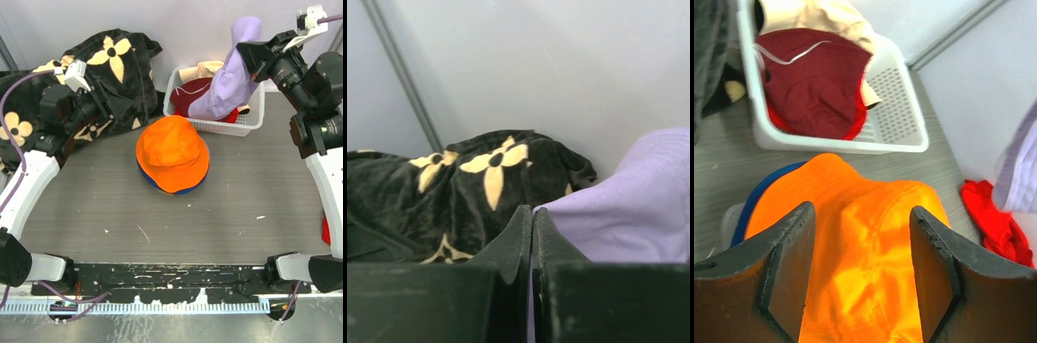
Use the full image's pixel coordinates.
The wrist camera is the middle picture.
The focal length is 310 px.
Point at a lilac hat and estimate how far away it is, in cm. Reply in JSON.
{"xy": [660, 193], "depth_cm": 16.7}
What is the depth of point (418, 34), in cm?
74.1
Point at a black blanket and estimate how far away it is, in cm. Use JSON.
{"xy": [453, 186], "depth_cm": 63.0}
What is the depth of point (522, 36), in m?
0.585
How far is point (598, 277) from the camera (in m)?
0.034
